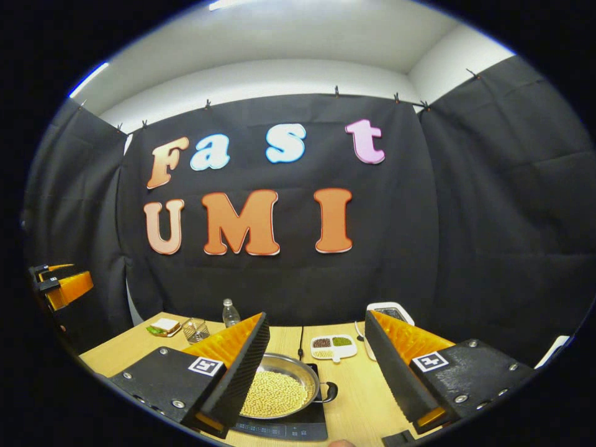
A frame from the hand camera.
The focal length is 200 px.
> Report the depth value at the point at (332, 195).
(a) 86.4 centimeters
(b) 53.5 centimeters
(a)
> Which one's further back, the point at (198, 284) or the bottle seen at (230, 312)?
(a) the point at (198, 284)
(b) the bottle seen at (230, 312)
(a)
> Camera distance of the sandwich seen at (164, 326)?
(a) 110.5 centimeters
(b) 60.0 centimeters
(c) 32.6 centimeters
(d) 203.4 centimeters
(b)
> Compare the point at (264, 128) with the divided dish seen at (333, 347): which one is closer to the camera?
(a) the point at (264, 128)
(b) the divided dish seen at (333, 347)
(b)
> Which is more close to camera, the point at (357, 127) or the point at (453, 267)?
(a) the point at (357, 127)
(b) the point at (453, 267)
(b)
> Find the depth of the point at (241, 222).
(a) 153.0 centimeters
(b) 87.5 centimeters
(b)
> The point at (197, 123) and the point at (198, 284): distance?
(a) 42.2 centimeters
(b) 64.5 centimeters
(c) 150.6 centimeters
(d) 98.6 centimeters
(d)
